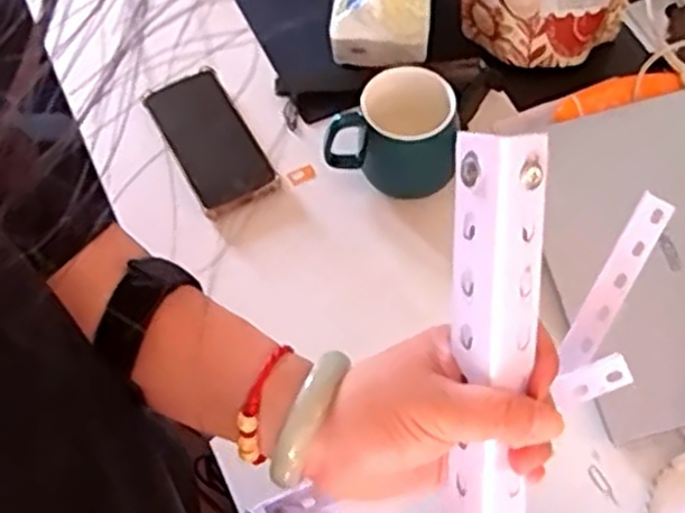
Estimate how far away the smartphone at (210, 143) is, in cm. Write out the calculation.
Edges: (177, 80), (246, 203)
Actual size across the line of sight ≈ 13.6 cm
Size in the image = sqrt((246 - 177)^2 + (203 - 80)^2) = 141 px
Focal length ≈ 800 px
Depth = focal length * actual size / size in the image = 800 * 13.6 / 141 = 77.2 cm
